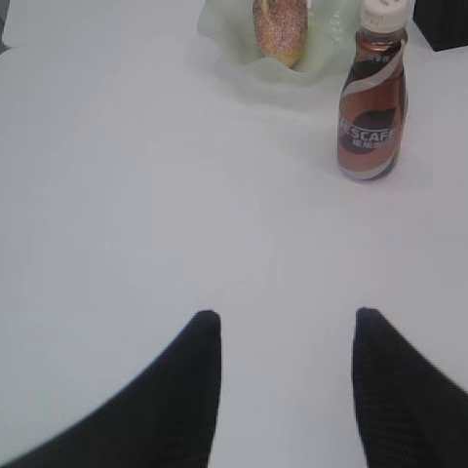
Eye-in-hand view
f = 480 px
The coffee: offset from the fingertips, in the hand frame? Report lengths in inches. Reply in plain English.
2.9 inches right, 0.7 inches up and 11.3 inches forward in the hand's frame.
